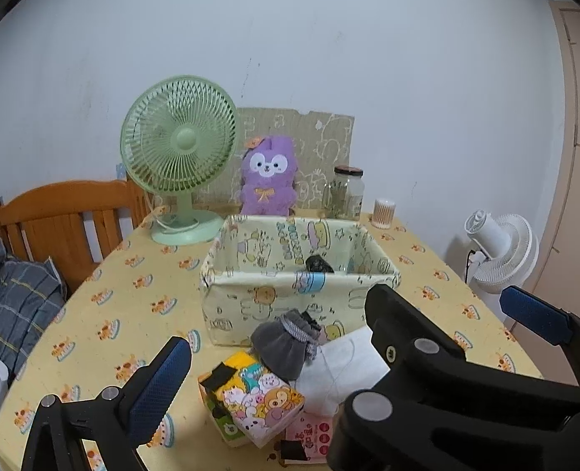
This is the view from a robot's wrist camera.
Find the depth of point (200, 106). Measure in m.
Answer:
0.384 m
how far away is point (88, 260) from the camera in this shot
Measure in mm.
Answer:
717 mm
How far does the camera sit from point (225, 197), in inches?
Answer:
28.2 in
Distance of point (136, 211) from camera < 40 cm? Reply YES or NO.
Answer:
NO
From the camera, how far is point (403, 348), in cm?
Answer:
6.5 cm
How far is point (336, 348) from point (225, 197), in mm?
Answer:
583 mm
